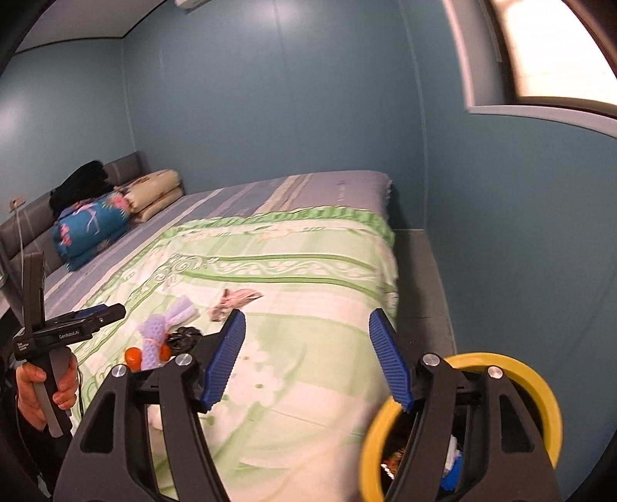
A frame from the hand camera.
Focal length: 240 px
sensor-to-point at (x=280, y=109) distance - 145cm
sensor-to-point at (x=208, y=139) distance - 169cm
sensor-to-point at (x=356, y=70) distance - 118cm
